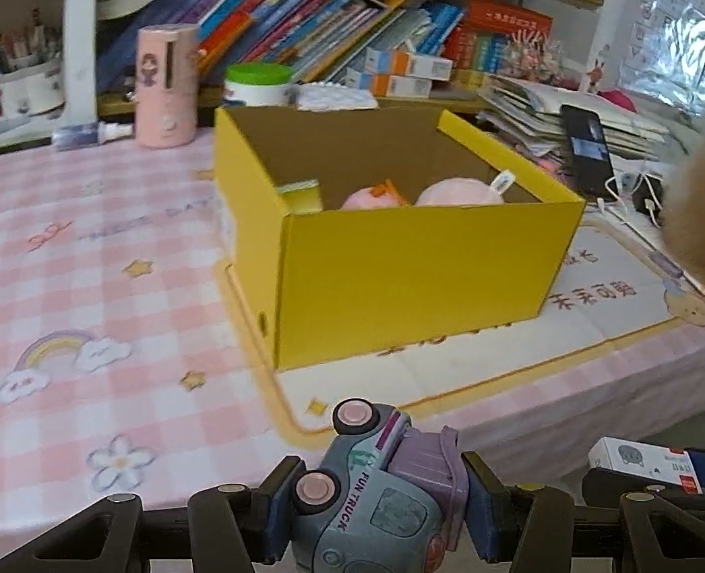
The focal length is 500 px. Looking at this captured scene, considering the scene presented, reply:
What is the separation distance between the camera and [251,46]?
29.55 inches

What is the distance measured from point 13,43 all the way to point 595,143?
3.279ft

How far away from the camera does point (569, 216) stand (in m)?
0.364

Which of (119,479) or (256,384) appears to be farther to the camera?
(256,384)

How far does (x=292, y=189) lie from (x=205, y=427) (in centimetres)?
17.4

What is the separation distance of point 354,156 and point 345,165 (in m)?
0.014

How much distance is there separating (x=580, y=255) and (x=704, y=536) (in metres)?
0.536

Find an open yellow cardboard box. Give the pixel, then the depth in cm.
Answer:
(417, 263), 32.6 cm

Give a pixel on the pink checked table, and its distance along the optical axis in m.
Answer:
(12, 282), 0.373 m

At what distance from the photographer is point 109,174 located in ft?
1.821

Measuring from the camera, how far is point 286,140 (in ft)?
1.518

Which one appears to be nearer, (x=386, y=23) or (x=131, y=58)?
(x=131, y=58)

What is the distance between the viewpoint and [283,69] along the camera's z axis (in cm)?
66.9

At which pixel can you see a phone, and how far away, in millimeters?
(584,148), 695 millimeters

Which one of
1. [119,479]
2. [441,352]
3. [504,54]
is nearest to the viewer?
[119,479]

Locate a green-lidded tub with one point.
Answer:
[259, 84]

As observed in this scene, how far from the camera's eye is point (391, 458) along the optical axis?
126 millimetres

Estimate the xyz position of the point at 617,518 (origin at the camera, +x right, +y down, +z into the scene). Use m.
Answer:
(0.053, 0.046, 0.084)

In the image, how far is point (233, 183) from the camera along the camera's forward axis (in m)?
0.382

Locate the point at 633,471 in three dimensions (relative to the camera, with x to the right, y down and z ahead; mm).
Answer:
(119, 76, 179)

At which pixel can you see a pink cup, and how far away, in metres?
(166, 84), 0.582 metres

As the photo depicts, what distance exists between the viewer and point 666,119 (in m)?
1.286
